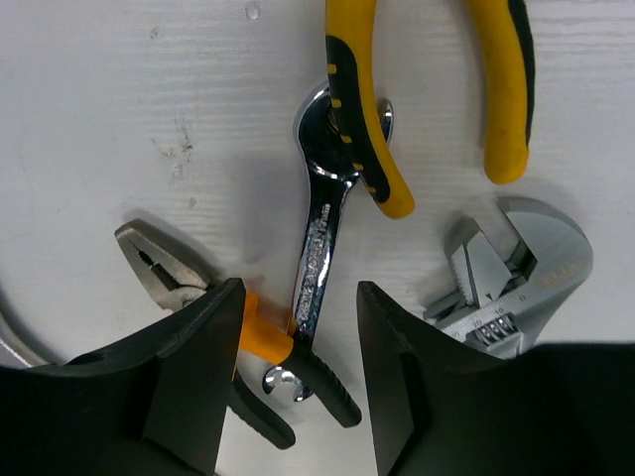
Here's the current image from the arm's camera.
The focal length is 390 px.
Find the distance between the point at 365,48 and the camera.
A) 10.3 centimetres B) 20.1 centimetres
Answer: A
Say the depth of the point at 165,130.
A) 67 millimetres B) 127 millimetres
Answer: B
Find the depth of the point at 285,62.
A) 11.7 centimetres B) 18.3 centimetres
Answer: A
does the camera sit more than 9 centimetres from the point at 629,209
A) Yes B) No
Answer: A
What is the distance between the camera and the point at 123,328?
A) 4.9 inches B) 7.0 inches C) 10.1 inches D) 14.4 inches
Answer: B
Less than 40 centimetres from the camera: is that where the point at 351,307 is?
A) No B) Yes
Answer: B
